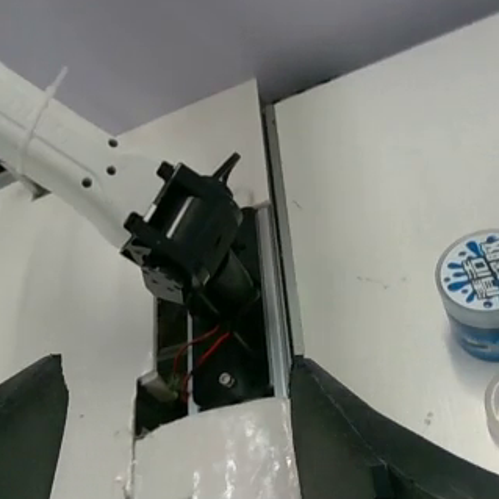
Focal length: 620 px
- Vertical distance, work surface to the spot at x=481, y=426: 0.000m
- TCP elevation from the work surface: 0.310m
